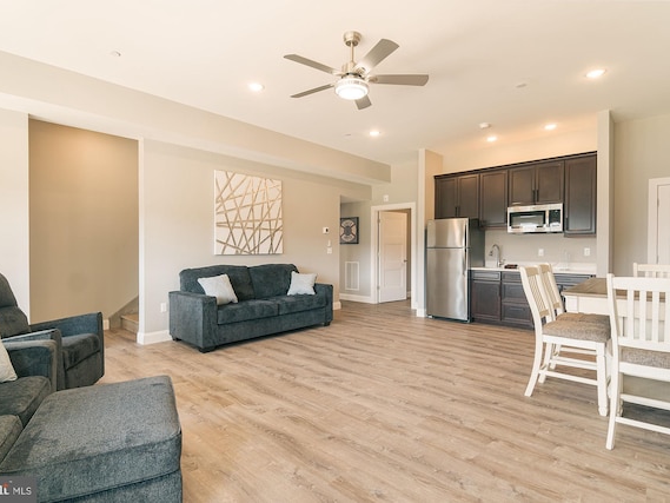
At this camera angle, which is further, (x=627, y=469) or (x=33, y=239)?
(x=33, y=239)

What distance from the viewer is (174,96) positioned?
392cm

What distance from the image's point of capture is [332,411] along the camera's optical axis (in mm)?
2537

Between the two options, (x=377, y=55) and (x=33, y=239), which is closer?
(x=377, y=55)

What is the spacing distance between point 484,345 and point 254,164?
409 centimetres

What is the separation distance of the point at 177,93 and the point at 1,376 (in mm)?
3112

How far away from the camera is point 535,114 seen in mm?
4546

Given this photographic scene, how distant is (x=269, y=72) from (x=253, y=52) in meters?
0.36

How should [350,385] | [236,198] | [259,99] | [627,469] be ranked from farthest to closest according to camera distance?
[236,198]
[259,99]
[350,385]
[627,469]

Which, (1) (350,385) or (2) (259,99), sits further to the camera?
(2) (259,99)

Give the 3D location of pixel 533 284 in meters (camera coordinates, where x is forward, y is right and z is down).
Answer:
(2.92, 1.62, 0.27)

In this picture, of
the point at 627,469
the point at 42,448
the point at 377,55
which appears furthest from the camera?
the point at 377,55

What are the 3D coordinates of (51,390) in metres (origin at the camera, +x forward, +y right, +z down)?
(1.99, -1.60, 0.78)

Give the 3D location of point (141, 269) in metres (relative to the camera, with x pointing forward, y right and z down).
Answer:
(4.38, -2.39, 0.22)

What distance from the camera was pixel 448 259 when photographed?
5751 mm

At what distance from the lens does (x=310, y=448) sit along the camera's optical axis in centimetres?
207

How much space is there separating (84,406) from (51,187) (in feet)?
13.8

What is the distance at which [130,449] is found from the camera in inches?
53.2

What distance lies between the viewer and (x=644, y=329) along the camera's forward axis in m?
2.01

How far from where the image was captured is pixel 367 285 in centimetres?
762

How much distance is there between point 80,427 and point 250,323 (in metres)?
2.93

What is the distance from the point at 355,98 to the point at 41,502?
2875 mm

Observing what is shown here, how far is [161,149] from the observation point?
4.48 metres
